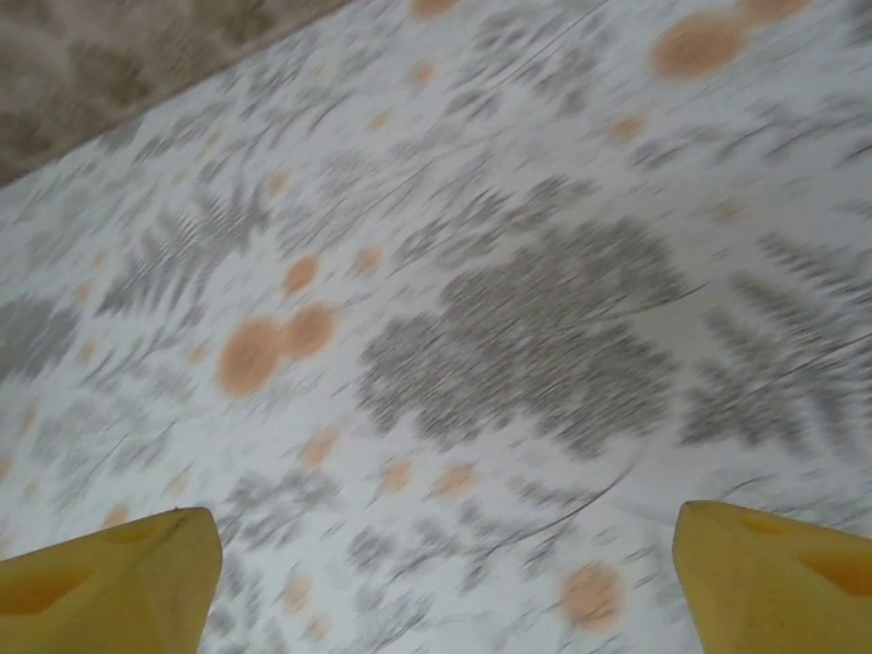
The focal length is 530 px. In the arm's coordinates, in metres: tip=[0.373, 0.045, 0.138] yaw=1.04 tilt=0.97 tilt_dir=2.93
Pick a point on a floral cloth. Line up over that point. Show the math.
Floral cloth: pixel (461, 286)
Where the gripper would land: (584, 557)
Error right in the picture ~ -0.043 m
Error up in the picture ~ 0.123 m
Picture right, in the arm's axes = (cos(yaw), sin(yaw)) = (cos(1.04), sin(1.04)) = (0.506, 0.862)
Picture up, in the arm's axes = (-sin(yaw), cos(yaw)) = (-0.862, 0.506)
Move = error right * picture right + error up * picture up = -0.043 * (0.506, 0.862) + 0.123 * (-0.862, 0.506) = (-0.128, 0.025) m
New position = tip + move = (0.373, 0.045) + (-0.128, 0.025) = (0.245, 0.070) m
Distance to move = sqrt((-0.128)**2 + 0.025**2) = 0.130 m
Lined up to begin with (within 0.02 m)? 0.130 >= 0.02, so no
